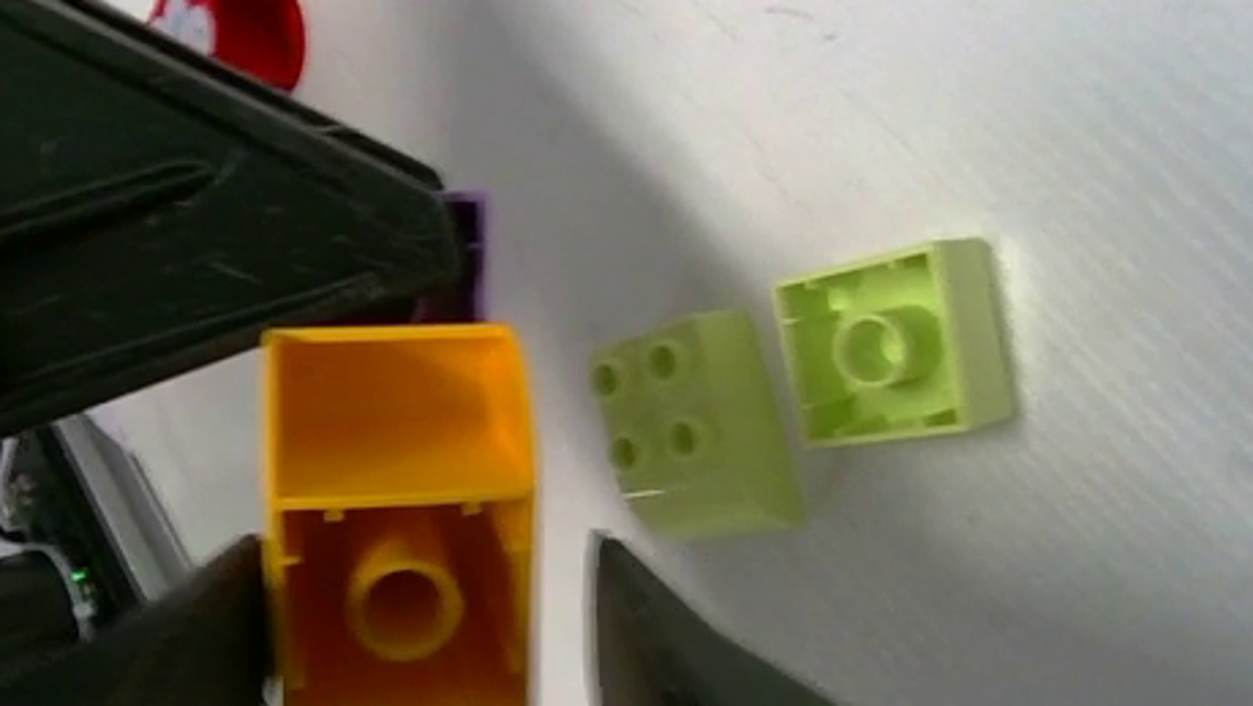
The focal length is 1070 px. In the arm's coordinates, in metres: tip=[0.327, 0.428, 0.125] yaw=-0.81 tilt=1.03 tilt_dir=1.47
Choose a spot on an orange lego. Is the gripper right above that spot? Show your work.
Orange lego: at (399, 467)
Going straight down, the gripper lands at: (435, 559)
Error right in the picture ≈ 0.010 m (as if seen from straight overhead; perspective puts the point's pixel left of the landing spot)
Error up in the picture ≈ 0.017 m
Picture right, in the arm's axes = (cos(yaw), sin(yaw)) = (cos(-0.81), sin(-0.81)) = (0.689, -0.724)
Picture up, in the arm's axes = (-sin(yaw), cos(yaw)) = (0.724, 0.689)
Move = error right × picture right + error up × picture up = 0.010 × (0.689, -0.724) + 0.017 × (0.724, 0.689) = (0.019, 0.004) m
New position = tip + move = (0.327, 0.428) + (0.019, 0.004) = (0.346, 0.432) m
Length of the move = √(0.019² + 0.004²) = 0.019 m
Lined up (within 0.02 m)? 0.019 < 0.02, so yes
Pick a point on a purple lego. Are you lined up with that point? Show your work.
Purple lego: at (458, 303)
Going straight down, the gripper lands at: (435, 559)
Error right in the picture ≈ -0.005 m (as if seen from straight overhead; perspective puts the point's pixel right of the landing spot)
Error up in the picture ≈ 0.035 m
Picture right, in the arm's axes = (cos(yaw), sin(yaw)) = (cos(-0.81), sin(-0.81)) = (0.689, -0.724)
Picture up, in the arm's axes = (-sin(yaw), cos(yaw)) = (0.724, 0.689)
Move = error right × picture right + error up × picture up = -0.005 × (0.689, -0.724) + 0.035 × (0.724, 0.689) = (0.022, 0.028) m
New position = tip + move = (0.327, 0.428) + (0.022, 0.028) = (0.349, 0.456) m
Length of the move = √(0.022² + 0.028²) = 0.036 m
Lined up (within 0.02 m)? 0.036 ≥ 0.02, so no
